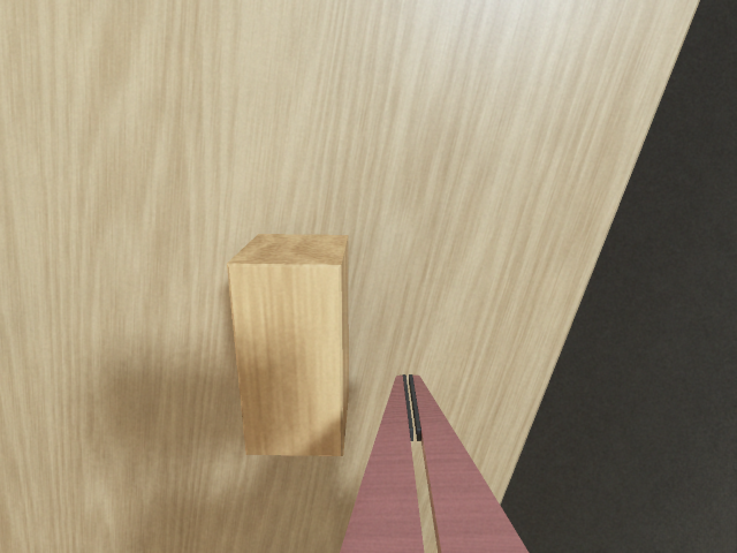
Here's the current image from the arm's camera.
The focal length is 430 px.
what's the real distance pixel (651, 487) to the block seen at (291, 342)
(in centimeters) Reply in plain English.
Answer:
I get 37.8 cm.
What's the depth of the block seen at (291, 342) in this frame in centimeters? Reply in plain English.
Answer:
It's roughly 17.1 cm from the lens.
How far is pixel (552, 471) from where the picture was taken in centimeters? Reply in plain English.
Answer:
It's about 53.0 cm away.
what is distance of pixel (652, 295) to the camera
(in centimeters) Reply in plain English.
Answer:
Maybe 41.9 cm.
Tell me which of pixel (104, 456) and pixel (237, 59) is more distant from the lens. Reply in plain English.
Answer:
It's pixel (104, 456).
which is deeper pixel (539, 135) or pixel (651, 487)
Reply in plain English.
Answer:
Pixel (651, 487).
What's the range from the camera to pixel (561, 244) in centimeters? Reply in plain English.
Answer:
20.8 cm from the camera.
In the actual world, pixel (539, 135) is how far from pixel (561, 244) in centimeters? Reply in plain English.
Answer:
Approximately 5.3 cm.
